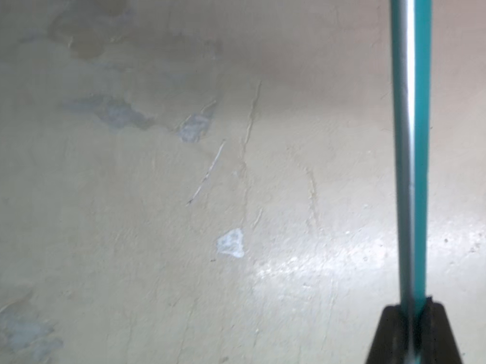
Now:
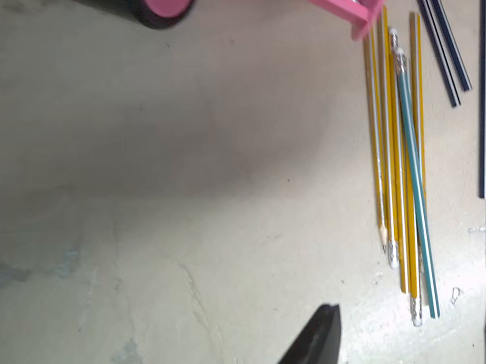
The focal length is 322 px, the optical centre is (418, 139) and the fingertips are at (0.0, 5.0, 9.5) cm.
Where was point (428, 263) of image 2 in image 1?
out of view
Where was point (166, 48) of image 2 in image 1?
out of view
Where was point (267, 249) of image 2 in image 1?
[392, 186]
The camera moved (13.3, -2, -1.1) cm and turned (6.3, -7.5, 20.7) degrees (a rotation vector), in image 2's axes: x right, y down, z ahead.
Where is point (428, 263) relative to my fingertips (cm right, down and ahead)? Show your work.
Same point in image 1: out of view, so can't triangulate
Depth by eye ≈ 23.7 cm
Right of the camera ≈ 0.7 cm
Down from the camera ≈ 8.5 cm
Offset = (right, down, depth) - fingertips = (0.7, 8.5, 23.7) - (0.0, 5.0, 9.5) = (0.7, 3.5, 14.2) cm
Is that point where the fingertips would close? no
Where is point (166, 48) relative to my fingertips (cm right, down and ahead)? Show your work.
Same point in image 1: out of view, so can't triangulate
Depth by eye ≈ 22.7 cm
Right of the camera ≈ -17.7 cm
Down from the camera ≈ -6.0 cm
Offset = (right, down, depth) - fingertips = (-17.7, -6.0, 22.7) - (0.0, 5.0, 9.5) = (-17.7, -11.0, 13.2) cm
Is that point where the fingertips would close? no
